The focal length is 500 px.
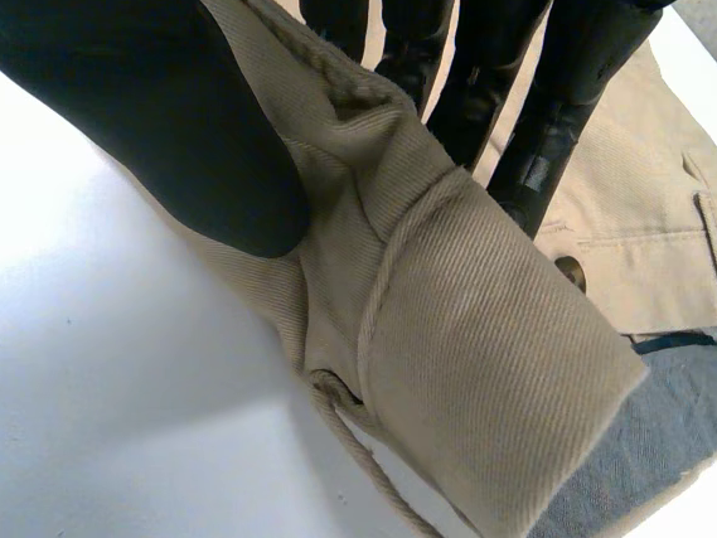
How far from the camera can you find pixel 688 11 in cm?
65.5

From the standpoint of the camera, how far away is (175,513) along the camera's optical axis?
0.23m

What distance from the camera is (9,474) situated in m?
0.21

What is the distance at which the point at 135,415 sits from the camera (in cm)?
23.7

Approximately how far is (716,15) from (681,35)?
2.36 inches

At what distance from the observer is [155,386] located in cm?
24.4

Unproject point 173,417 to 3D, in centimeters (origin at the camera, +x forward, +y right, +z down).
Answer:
(24.2, -9.1, 7.3)

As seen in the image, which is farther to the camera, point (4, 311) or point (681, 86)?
point (681, 86)

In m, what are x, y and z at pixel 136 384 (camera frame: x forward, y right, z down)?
(0.241, -0.109, 0.057)

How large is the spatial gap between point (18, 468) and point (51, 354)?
51 mm

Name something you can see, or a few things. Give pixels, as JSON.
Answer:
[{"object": "drawstring", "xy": [373, 468]}, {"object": "shorts", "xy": [474, 329]}]

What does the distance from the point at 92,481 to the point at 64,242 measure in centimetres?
11.9

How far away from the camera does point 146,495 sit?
0.23m

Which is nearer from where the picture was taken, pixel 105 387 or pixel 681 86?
pixel 105 387

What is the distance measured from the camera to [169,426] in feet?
0.79

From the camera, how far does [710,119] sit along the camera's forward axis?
537 mm
